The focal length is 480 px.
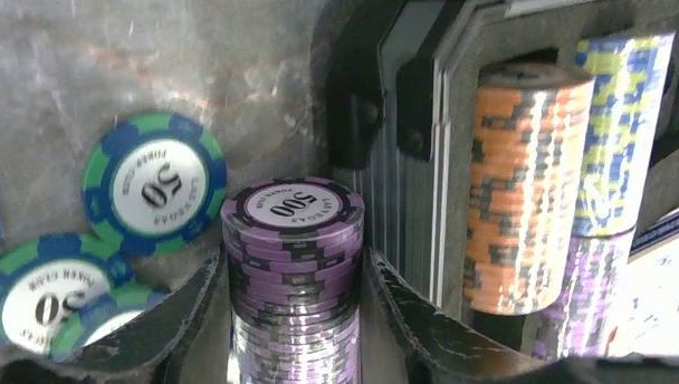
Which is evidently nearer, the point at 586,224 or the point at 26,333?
the point at 26,333

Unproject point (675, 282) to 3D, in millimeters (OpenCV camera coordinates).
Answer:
(179, 49, 270)

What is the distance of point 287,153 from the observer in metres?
0.16

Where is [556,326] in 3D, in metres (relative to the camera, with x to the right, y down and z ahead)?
(0.084, 0.053, 0.194)

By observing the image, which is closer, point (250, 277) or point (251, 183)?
point (250, 277)

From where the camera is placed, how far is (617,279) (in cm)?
18.8

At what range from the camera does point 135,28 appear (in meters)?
0.11

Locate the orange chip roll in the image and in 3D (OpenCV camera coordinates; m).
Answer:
(520, 184), at (0.048, -0.002, 0.131)

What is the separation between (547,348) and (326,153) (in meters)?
0.12

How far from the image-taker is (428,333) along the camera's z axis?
0.272 ft

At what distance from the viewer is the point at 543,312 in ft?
0.64

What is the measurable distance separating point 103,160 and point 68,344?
50 millimetres

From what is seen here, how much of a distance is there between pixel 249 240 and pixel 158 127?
0.04 meters

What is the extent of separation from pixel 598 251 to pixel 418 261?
0.265 ft

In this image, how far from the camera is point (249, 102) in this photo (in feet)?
0.46

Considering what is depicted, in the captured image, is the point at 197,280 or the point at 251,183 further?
the point at 251,183

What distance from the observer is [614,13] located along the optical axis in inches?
6.50

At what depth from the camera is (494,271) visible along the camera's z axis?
0.14 meters
